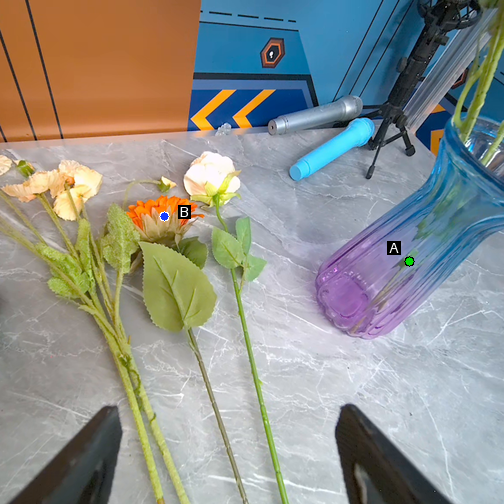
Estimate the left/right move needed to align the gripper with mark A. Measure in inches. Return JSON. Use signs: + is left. {"left_in": -6.5}
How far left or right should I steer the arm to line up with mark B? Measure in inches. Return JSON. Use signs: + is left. {"left_in": 2.8}
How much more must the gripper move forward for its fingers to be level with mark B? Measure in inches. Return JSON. {"result_in": 8.9}
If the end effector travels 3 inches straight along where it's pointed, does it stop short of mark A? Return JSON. {"result": true}
